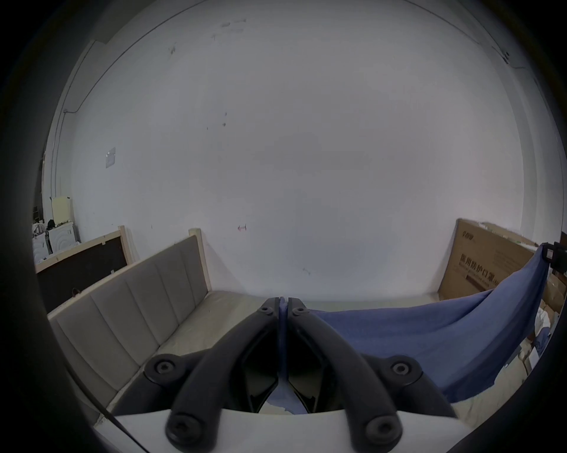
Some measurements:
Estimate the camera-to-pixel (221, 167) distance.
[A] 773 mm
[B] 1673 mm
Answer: [A] 773 mm
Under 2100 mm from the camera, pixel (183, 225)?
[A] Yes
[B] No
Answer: [A] Yes
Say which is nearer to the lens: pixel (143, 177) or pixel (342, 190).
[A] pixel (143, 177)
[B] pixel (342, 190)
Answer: [B] pixel (342, 190)
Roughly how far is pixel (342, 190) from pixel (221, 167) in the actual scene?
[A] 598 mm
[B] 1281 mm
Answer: [A] 598 mm
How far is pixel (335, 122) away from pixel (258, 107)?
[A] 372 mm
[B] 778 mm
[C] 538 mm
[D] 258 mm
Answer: [A] 372 mm
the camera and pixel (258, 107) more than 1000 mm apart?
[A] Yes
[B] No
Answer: [B] No
